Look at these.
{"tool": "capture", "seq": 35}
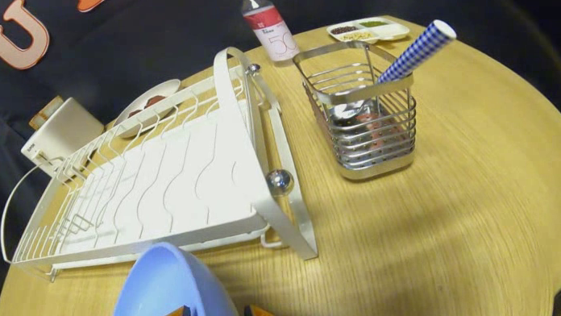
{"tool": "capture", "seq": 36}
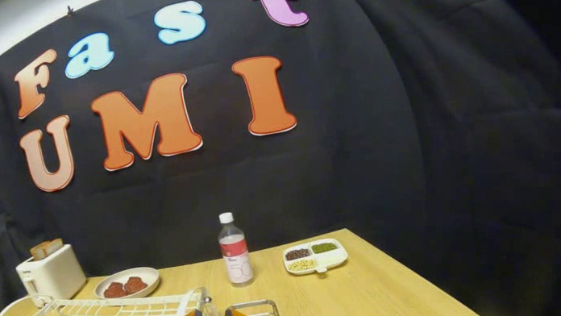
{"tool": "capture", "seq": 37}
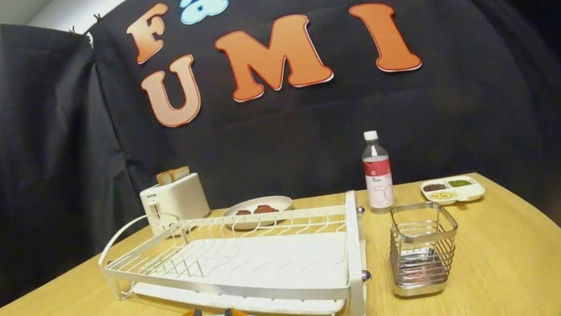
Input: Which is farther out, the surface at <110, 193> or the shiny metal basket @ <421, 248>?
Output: The surface at <110, 193>.
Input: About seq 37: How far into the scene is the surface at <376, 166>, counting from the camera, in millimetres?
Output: 526 mm.
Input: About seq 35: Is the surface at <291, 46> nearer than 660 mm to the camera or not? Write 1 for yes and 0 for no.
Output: 1
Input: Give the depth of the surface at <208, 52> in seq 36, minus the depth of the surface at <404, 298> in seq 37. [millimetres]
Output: 558 mm.
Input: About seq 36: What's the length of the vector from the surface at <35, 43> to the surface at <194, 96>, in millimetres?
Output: 861 mm.
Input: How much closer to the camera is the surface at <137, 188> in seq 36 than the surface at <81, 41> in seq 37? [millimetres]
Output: 204 mm.
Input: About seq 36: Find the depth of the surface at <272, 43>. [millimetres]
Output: 841 mm.
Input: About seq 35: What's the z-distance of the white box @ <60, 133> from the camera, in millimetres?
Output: 430 mm.
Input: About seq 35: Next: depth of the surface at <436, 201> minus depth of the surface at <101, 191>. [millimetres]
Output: -177 mm.
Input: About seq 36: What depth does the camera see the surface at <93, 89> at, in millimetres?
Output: 728 mm.
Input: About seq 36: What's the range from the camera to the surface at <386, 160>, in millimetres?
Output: 863 mm.
